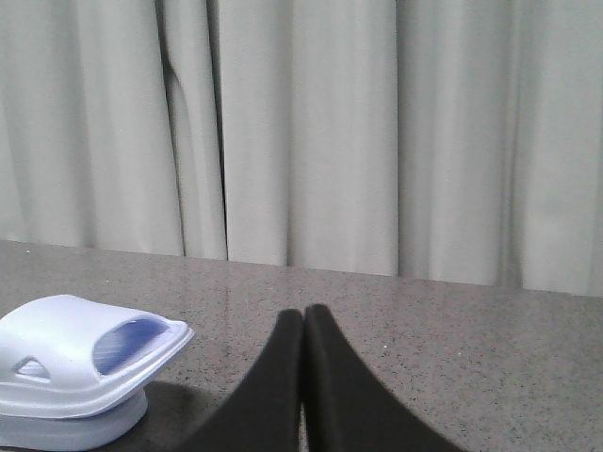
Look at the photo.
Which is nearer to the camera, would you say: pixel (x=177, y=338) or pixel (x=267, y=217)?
pixel (x=177, y=338)
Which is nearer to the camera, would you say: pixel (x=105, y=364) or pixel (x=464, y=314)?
pixel (x=105, y=364)
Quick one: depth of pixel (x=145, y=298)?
about 58.2 centimeters
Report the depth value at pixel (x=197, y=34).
about 65.4 centimeters
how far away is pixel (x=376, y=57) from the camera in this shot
about 60.4 centimeters
